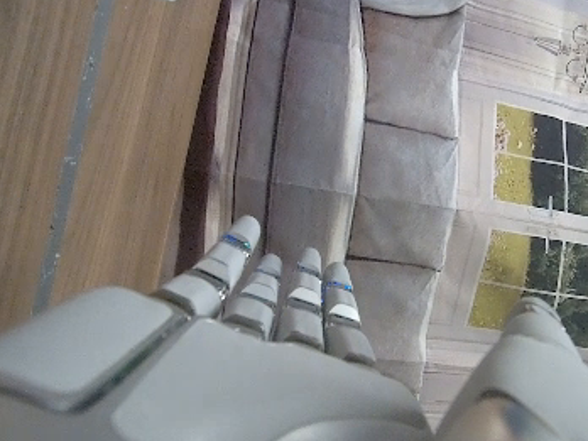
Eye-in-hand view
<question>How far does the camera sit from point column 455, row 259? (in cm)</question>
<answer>Its depth is about 52.8 cm.</answer>
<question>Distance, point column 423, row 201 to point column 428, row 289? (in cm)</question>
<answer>approx 12.7 cm</answer>
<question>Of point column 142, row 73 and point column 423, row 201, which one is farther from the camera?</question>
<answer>It's point column 423, row 201.</answer>
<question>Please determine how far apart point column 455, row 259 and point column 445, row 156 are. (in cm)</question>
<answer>Best guess: 14.3 cm.</answer>
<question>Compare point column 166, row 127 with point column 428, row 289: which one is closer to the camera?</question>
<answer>The closer one is point column 166, row 127.</answer>
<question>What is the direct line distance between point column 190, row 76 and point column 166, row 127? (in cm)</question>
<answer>It comes to 7.8 cm.</answer>
